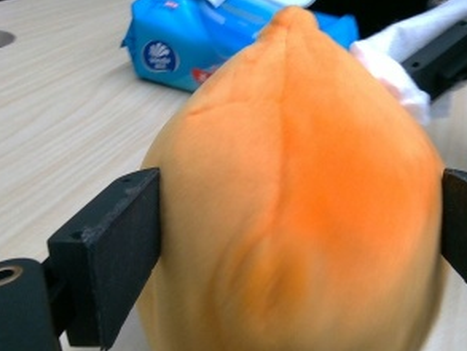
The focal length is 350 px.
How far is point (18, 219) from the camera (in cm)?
20.0
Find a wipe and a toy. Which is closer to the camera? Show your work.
Wipe: at (400, 59), depth ≈ 13.5 cm
Toy: at (298, 193), depth ≈ 7.7 cm
Depths: 7.7 < 13.5
Closer to the camera: toy
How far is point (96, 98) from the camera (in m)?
0.298
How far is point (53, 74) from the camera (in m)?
0.318
